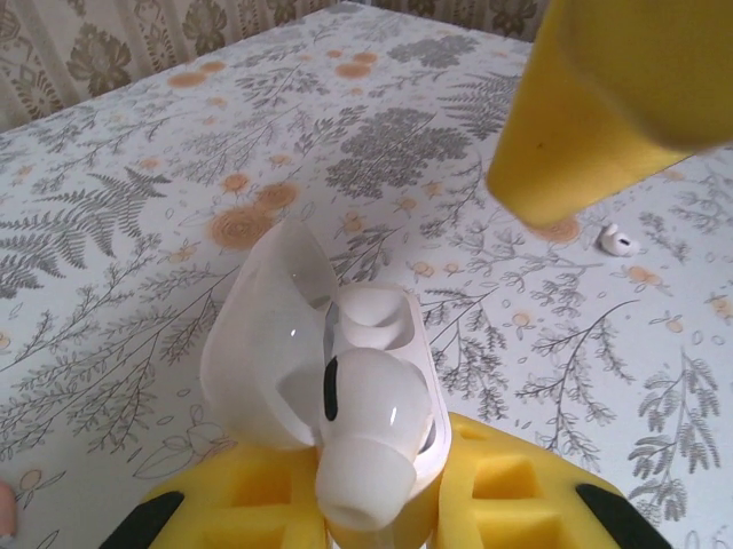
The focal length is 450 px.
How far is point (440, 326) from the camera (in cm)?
25.6
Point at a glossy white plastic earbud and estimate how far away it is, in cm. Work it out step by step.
Position in the image: (375, 418)
Opposite edges: (320, 435), (421, 445)
Span in the image = sqrt((421 - 320)^2 + (445 - 435)^2) = 101 px
Physical span ≈ 1.3 cm
Distance = focal length * physical span / span in the image = 450 * 1.3 / 101 = 5.8 cm
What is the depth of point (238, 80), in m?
0.48
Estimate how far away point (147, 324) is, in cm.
25.4
